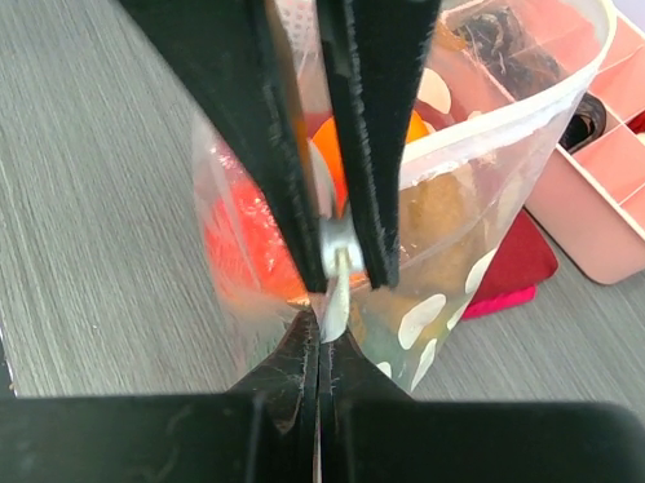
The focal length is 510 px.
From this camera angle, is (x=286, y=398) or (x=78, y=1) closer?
(x=286, y=398)

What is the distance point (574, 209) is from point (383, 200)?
1.320 feet

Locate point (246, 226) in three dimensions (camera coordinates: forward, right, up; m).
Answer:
(0.194, -0.029, 0.006)

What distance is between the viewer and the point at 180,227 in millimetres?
410

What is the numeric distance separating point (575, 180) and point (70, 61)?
46.2 centimetres

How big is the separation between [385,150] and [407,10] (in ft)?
0.086

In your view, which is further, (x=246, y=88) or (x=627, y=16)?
(x=627, y=16)

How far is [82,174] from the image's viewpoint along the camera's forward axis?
41.4 centimetres

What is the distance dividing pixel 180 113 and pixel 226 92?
1.339 feet

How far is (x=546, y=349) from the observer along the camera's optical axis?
0.428 m

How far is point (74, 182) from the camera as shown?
16.13 inches

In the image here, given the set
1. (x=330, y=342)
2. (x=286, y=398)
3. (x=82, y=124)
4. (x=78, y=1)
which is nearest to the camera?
(x=286, y=398)

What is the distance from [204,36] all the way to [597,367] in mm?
459

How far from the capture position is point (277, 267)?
7.50 inches

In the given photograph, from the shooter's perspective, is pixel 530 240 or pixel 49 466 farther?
pixel 530 240

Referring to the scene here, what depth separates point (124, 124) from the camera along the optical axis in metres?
0.447

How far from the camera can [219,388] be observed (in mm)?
355

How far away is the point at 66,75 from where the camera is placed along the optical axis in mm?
460

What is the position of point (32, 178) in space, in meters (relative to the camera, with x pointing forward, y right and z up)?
(0.404, -0.229, 0.049)

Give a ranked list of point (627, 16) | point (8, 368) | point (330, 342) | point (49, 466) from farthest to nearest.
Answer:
point (627, 16) → point (8, 368) → point (330, 342) → point (49, 466)

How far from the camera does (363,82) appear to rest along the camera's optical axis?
0.282ft

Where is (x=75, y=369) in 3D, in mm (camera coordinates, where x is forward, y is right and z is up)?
(341, -168, -88)

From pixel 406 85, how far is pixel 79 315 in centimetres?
34.0
